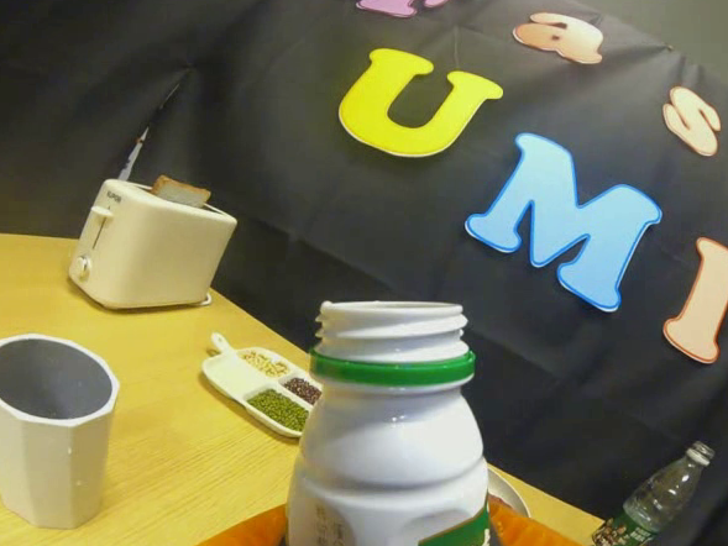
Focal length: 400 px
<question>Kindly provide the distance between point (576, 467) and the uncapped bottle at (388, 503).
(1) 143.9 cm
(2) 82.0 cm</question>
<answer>2</answer>
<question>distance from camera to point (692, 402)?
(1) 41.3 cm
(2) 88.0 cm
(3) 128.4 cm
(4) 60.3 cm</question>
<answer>4</answer>
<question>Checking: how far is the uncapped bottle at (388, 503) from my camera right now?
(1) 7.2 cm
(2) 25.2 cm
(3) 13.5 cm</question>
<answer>1</answer>
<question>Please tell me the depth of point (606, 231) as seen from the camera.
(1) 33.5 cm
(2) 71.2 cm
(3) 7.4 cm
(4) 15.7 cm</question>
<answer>2</answer>
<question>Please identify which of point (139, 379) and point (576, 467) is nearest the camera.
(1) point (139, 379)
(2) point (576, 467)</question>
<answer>1</answer>
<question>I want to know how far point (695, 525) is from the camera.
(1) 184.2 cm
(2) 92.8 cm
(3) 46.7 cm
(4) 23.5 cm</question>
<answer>3</answer>
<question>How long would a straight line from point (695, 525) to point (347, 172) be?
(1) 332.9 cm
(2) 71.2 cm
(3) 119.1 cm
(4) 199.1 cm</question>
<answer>3</answer>
